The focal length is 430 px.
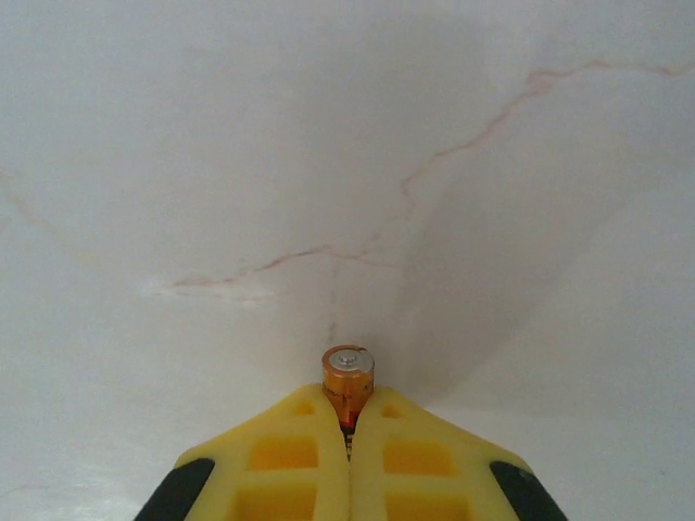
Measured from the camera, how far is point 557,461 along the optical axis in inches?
4.00

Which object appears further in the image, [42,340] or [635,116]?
[42,340]

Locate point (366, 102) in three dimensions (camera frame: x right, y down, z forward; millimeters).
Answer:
(4, -28, 76)

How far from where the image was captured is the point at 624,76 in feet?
0.23

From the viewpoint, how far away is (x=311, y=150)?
80 mm

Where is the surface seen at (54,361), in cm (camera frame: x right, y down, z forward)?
(-7.3, 2.5, 10.6)

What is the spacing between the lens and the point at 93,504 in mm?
125

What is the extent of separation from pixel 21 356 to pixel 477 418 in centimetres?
11.4

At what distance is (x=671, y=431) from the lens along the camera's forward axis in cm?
9.5

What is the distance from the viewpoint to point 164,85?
0.258 ft

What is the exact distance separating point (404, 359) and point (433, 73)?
5.9 centimetres

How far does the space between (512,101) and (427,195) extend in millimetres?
22

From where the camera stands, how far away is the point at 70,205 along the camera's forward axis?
9.0cm

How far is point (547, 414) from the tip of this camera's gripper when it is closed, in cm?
4.5

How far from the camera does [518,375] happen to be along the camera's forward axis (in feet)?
0.31

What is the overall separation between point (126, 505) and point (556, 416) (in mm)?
121

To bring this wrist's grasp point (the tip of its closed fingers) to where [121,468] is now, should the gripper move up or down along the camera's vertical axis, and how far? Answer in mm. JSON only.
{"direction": "down", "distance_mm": 24}

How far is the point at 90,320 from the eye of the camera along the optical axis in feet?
0.33

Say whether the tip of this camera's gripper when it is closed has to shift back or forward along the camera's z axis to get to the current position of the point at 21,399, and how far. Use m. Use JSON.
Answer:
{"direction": "forward", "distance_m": 0.018}

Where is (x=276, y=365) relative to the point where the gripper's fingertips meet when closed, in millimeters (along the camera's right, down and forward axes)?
(-17, -9, 6)

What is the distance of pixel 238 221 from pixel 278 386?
4.1 centimetres

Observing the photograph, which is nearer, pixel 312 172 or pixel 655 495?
pixel 312 172

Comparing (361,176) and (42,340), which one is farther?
(42,340)

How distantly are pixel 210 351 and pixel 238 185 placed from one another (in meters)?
0.04

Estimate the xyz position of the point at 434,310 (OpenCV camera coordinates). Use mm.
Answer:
(19, 11, 90)
